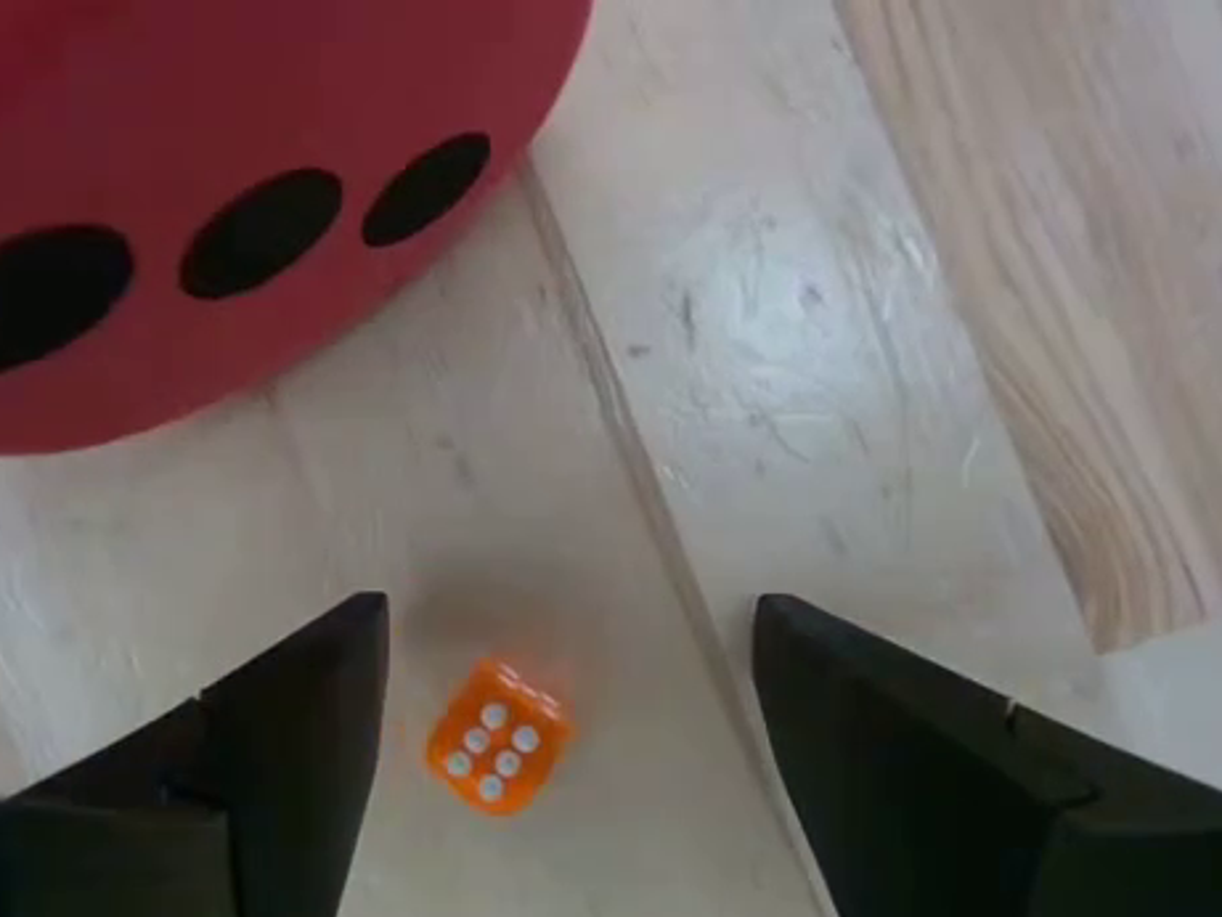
Input: distance from camera to the tiny orange die? Answer in cm. No need to be exact. Leave out the unit.
Output: 11
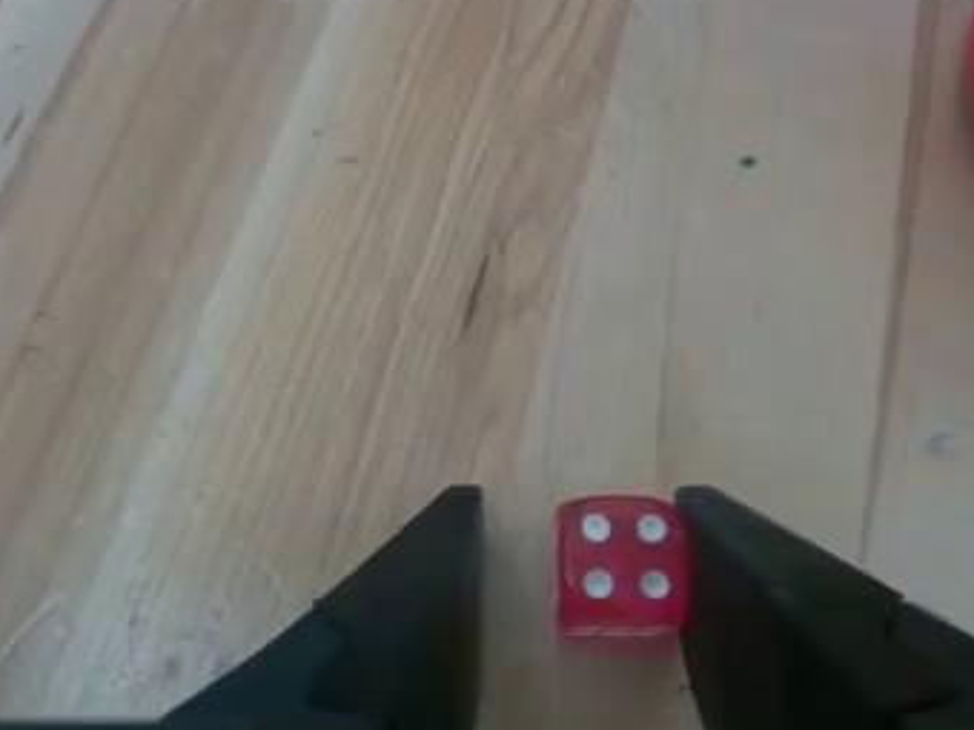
Input: distance from camera to the small translucent pink-red die? Answer in cm. No need to be exact. Leave out the unit.
Output: 10
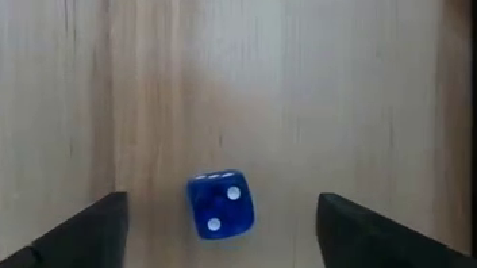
Input: distance from camera to the tiny blue die? Answer in cm. No need to be exact. Leave out the unit.
Output: 10
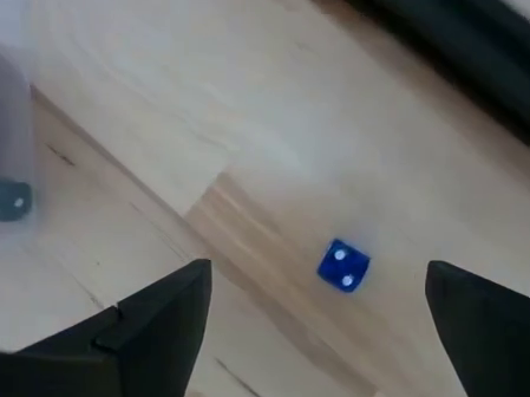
Input: distance from camera to the tiny blue die? Answer in cm. No need to be exact. Leave out the unit.
Output: 12
